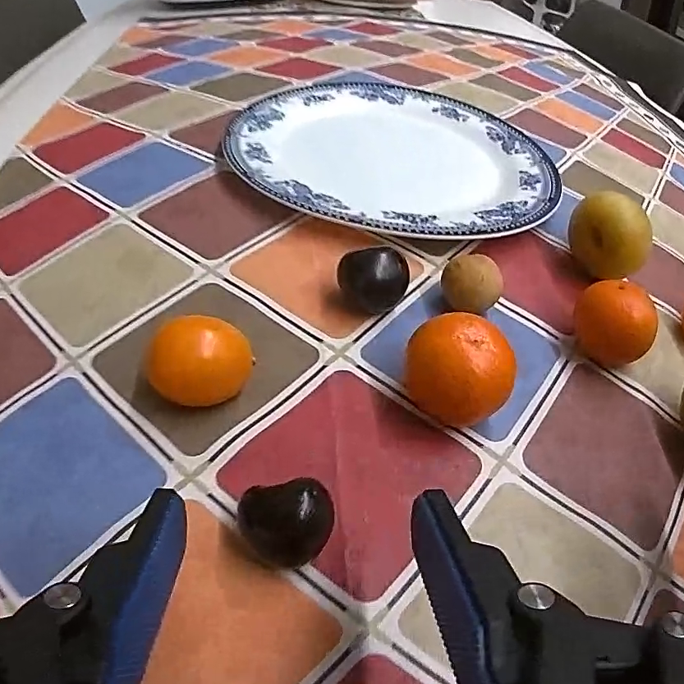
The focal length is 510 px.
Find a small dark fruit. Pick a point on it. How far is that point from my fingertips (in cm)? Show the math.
Where the fingertips would meet: at (297, 503), depth: about 13.1 cm
Small dark fruit: at (287, 519), depth: about 13.4 cm
Forward = object depth - fingertip depth = 13.4 - 13.1 = 0.3 cm
Right of the fingertips: about -0.3 cm
Down from the fingertips: about 0.6 cm
Distance = sqrt(forward^2 + right^2 + down^2) = sqrt(0.3^2 + (-0.3)^2 + 0.6^2) = 0.7 cm
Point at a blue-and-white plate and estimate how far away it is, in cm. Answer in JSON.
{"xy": [397, 160], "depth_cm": 30.0}
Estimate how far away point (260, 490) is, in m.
0.141
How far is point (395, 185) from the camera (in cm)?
27.7
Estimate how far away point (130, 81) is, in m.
0.415
